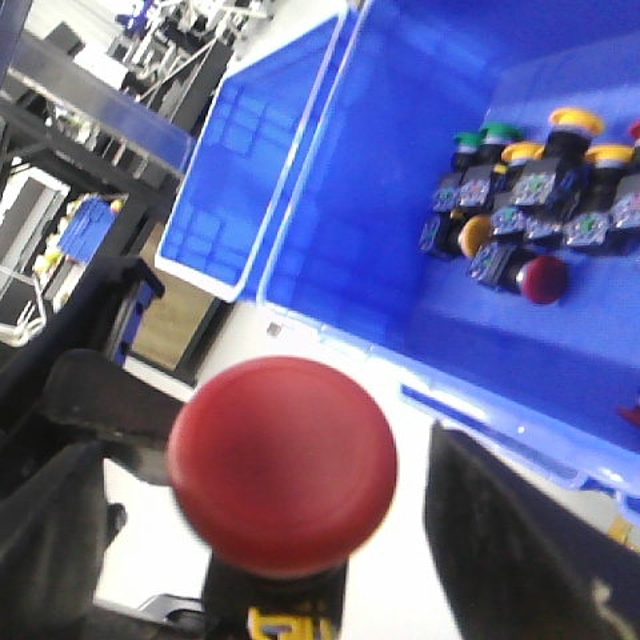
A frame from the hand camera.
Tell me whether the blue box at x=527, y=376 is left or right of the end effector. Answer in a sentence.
The blue box at x=527, y=376 is positioned to the gripper's right.
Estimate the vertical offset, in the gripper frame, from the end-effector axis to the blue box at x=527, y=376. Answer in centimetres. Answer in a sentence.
The up/down move of the end effector in its own frame that lines it up with the blue box at x=527, y=376 is 15.4 centimetres down.
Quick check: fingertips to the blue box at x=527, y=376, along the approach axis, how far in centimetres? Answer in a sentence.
The forward offset of the blue box at x=527, y=376 from the gripper's fingertips along the approach axis is 34.5 centimetres.
